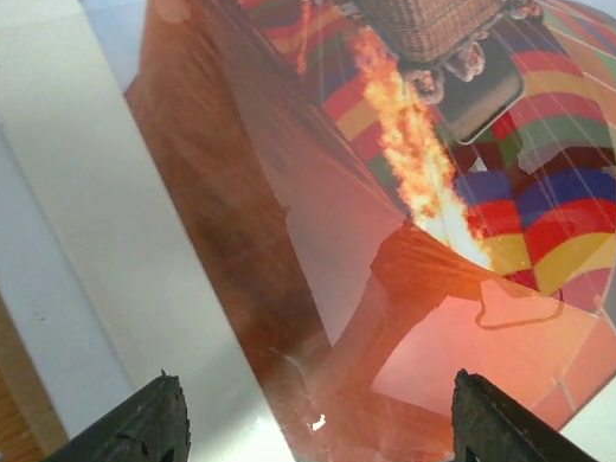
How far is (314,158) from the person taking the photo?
0.130m

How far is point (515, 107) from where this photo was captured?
0.167m

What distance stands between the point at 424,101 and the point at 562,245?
81 mm

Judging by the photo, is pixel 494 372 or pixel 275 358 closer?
pixel 275 358

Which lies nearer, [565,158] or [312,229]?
[312,229]

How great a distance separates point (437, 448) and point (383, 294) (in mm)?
54

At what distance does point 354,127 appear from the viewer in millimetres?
136

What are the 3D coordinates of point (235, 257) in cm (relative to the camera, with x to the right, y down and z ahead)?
(-1.8, 0.7, 11.8)

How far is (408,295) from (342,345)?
0.027 meters

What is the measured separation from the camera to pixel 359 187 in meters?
0.136

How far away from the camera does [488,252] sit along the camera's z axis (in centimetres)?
15.8

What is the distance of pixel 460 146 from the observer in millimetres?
155

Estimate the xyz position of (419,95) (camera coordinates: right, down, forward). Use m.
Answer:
(0.036, -0.043, 0.147)

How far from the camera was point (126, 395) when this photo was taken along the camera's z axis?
106mm

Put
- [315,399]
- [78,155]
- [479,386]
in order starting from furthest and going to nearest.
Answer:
[315,399], [78,155], [479,386]

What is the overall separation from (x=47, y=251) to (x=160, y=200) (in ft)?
0.087

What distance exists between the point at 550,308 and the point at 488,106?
7.9cm

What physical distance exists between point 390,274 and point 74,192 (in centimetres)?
8.8

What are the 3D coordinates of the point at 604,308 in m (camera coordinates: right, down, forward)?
(0.122, 0.032, 0.186)

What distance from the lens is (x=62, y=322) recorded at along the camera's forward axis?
0.333ft

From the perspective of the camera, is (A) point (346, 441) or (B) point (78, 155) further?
(A) point (346, 441)

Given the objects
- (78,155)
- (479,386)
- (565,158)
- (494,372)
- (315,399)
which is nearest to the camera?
(479,386)

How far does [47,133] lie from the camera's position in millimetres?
101
